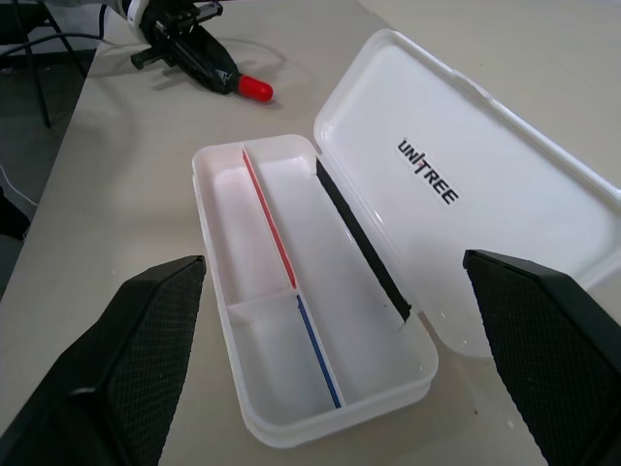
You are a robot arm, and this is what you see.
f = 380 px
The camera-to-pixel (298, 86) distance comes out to three hundred eighty-five millimetres.
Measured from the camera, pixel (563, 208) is one hundred forty-nine millimetres away.
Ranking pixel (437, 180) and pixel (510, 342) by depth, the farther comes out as pixel (437, 180).
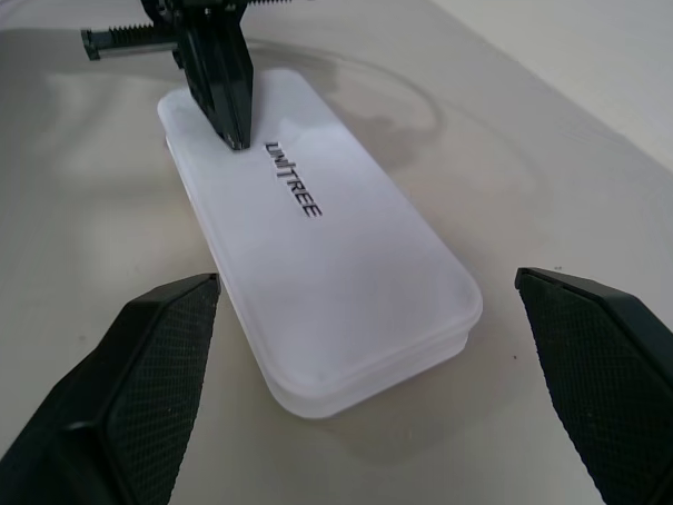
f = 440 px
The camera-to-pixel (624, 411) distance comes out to sixty-five millimetres.
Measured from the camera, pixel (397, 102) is three hundred three millimetres away.
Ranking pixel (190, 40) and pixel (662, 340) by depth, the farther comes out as pixel (190, 40).
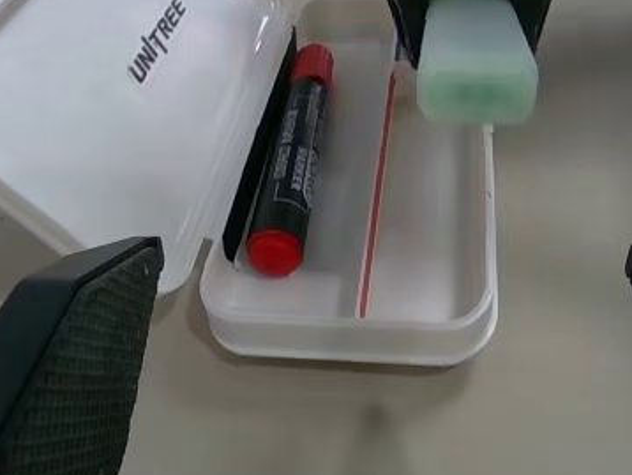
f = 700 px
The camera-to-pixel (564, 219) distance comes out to two hundred four millimetres.
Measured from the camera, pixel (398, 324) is one hundred sixty-seven millimetres away.
